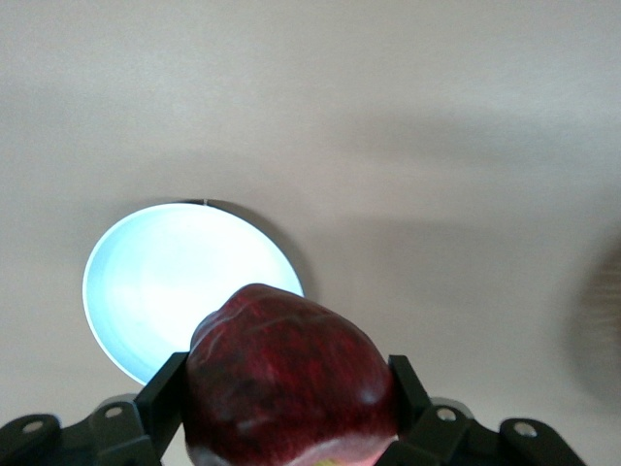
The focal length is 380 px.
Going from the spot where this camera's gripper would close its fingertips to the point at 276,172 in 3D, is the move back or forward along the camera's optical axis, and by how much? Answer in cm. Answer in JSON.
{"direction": "forward", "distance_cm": 15.5}

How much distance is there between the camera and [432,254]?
0.339 m

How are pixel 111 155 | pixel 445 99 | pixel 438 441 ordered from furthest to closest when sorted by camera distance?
pixel 111 155 → pixel 445 99 → pixel 438 441

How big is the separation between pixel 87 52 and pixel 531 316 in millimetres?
449

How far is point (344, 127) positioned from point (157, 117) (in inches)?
6.06

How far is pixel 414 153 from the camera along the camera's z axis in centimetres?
31.1

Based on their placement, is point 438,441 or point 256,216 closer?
point 438,441

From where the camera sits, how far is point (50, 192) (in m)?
0.331

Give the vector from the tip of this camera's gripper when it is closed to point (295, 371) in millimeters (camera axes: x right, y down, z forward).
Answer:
(5, -23, -53)

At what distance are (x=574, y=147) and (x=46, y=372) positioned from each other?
0.550m

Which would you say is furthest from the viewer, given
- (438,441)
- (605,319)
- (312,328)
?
(605,319)

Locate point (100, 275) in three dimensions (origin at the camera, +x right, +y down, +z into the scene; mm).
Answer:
(-191, 34, 335)

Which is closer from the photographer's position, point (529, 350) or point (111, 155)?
point (111, 155)

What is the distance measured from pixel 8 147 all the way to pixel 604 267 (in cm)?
53.7

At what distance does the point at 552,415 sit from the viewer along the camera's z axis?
1.293 feet

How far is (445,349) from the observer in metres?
0.371

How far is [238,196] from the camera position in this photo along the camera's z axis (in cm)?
32.7

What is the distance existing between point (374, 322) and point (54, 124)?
33.1cm

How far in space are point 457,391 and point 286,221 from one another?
9.87 inches

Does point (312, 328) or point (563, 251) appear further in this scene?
point (563, 251)

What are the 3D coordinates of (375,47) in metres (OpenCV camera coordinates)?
(0.048, -0.145, 0.286)

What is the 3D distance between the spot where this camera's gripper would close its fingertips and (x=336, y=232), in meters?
0.186

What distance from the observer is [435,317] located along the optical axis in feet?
1.181

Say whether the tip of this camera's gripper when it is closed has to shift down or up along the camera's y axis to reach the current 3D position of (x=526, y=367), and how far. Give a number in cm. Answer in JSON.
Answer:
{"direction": "down", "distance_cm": 6.9}

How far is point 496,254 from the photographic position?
1.107 feet

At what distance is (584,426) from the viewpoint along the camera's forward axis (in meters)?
0.398

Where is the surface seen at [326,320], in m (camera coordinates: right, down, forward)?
(0.005, 0.029, 0.132)
